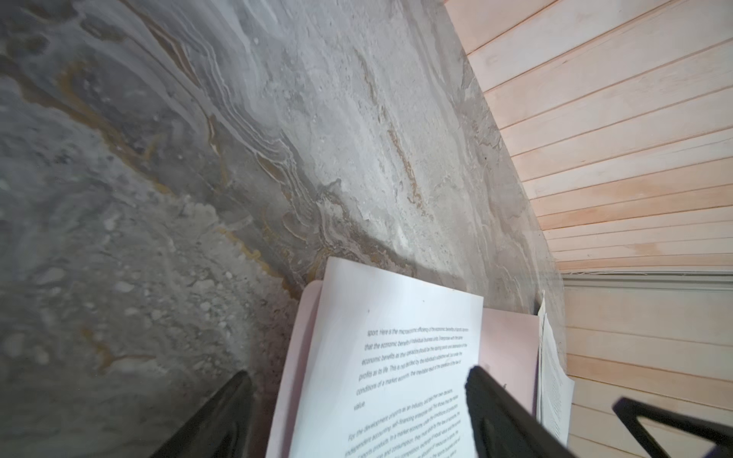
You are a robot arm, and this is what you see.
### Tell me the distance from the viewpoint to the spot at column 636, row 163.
Approximately 441 mm.

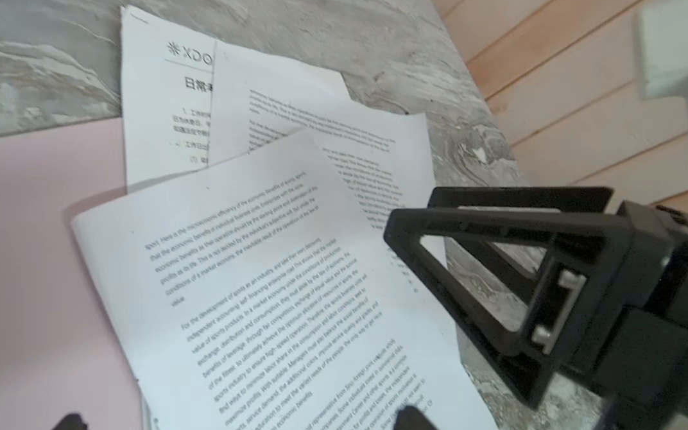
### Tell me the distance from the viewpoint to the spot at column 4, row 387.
Approximately 164 mm.

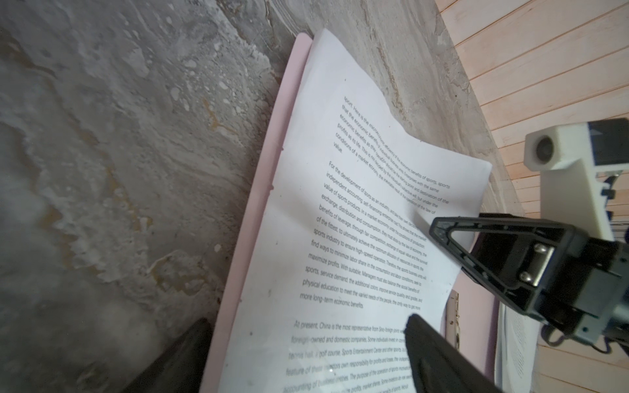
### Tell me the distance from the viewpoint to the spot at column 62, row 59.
Approximately 78 mm.

